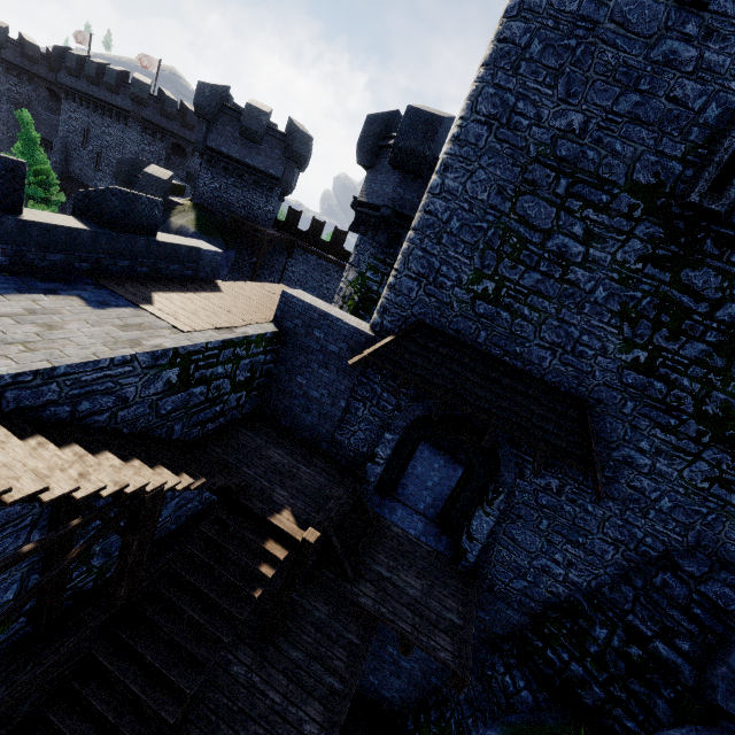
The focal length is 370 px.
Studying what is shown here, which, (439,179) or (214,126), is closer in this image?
(439,179)

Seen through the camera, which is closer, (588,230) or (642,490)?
(588,230)

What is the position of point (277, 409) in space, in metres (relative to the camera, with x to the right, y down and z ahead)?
(-2.74, 1.28, 11.18)

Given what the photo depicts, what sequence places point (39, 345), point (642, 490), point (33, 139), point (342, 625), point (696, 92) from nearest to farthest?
point (39, 345), point (696, 92), point (642, 490), point (342, 625), point (33, 139)

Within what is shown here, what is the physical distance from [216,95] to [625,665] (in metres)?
30.0

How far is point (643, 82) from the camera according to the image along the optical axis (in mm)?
7082

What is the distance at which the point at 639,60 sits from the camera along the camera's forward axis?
705 centimetres

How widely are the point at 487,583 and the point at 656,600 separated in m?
3.75

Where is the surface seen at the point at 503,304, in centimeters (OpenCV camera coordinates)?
(320, -147, 863)

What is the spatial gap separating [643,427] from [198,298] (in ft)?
37.1

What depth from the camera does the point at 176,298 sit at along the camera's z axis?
9.29 m

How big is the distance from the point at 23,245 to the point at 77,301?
1478mm

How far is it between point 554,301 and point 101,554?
11.4 meters

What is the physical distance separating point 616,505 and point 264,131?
84.3 feet

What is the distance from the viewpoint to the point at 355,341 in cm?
992

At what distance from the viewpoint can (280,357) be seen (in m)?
10.8

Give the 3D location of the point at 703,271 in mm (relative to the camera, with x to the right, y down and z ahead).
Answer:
(6681, -1907, 7309)

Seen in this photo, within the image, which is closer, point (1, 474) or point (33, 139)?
point (1, 474)

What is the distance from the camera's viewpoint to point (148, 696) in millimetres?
5746

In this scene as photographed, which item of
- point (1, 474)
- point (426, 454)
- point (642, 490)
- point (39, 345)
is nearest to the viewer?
point (1, 474)

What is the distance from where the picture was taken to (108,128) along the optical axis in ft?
114

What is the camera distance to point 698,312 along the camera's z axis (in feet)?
24.5

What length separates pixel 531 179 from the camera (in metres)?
7.99
